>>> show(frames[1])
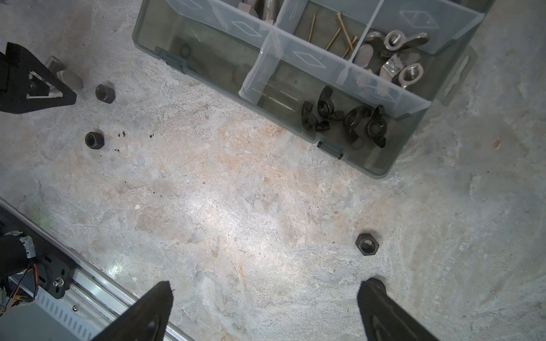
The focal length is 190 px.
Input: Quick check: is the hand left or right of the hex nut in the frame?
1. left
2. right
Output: 1
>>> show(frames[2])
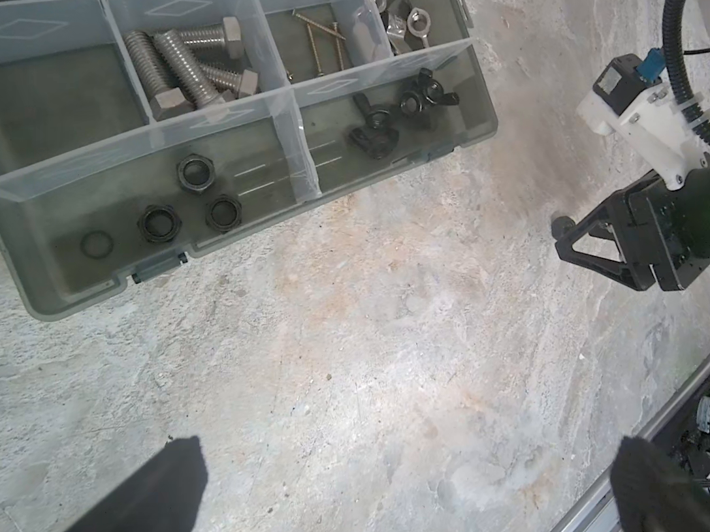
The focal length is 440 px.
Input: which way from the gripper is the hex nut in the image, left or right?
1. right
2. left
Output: 2
